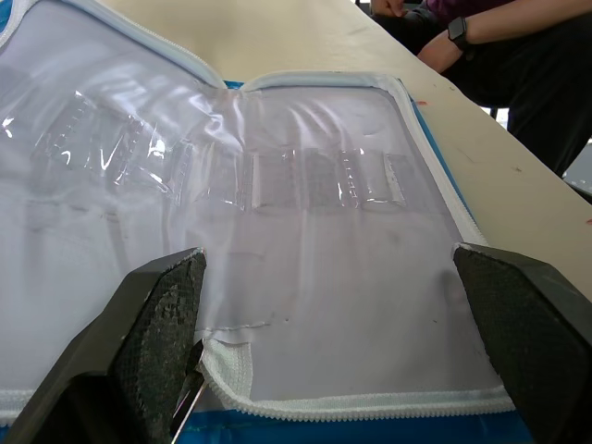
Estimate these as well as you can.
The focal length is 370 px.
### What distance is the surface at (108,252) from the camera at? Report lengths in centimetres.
Approximately 10.2 centimetres.

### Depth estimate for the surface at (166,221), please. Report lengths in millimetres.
Roughly 114 millimetres from the viewpoint.

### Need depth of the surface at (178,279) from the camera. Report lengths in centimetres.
It's roughly 7.8 centimetres from the lens.

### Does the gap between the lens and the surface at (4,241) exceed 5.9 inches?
no

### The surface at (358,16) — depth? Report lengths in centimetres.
Depth: 31.4 centimetres.

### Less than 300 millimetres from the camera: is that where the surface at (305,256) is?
yes

